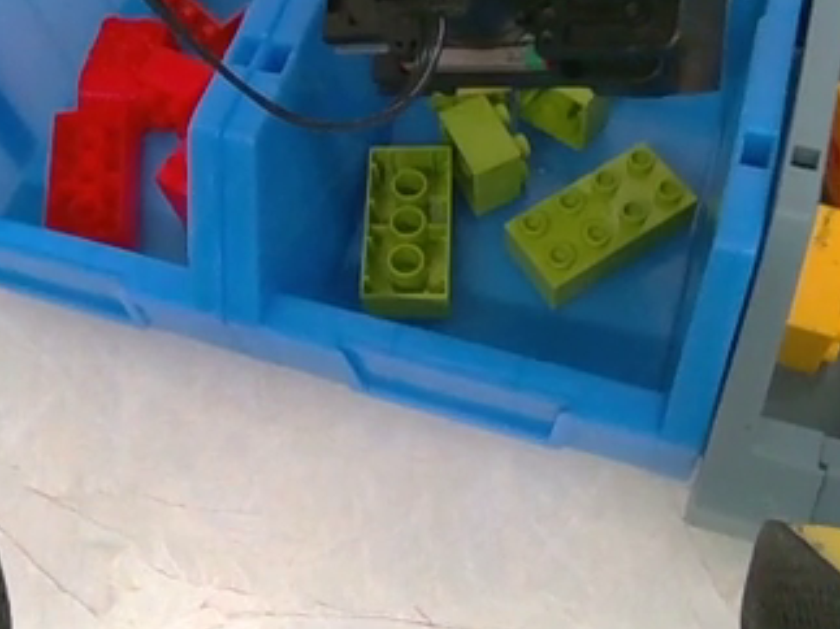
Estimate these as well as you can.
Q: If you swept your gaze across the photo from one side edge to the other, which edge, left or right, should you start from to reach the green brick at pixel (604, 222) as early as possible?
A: right
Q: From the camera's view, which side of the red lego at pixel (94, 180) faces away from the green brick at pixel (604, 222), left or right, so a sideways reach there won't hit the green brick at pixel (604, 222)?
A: left
